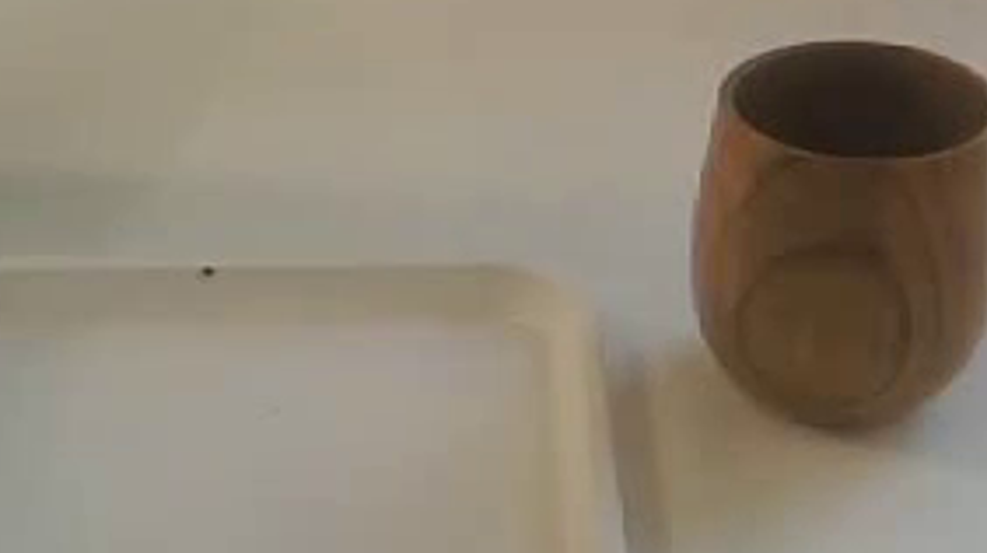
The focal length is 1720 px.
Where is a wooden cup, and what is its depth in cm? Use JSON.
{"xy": [845, 218], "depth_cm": 41.0}
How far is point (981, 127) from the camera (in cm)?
43.3
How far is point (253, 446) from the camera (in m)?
0.441
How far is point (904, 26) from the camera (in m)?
0.678
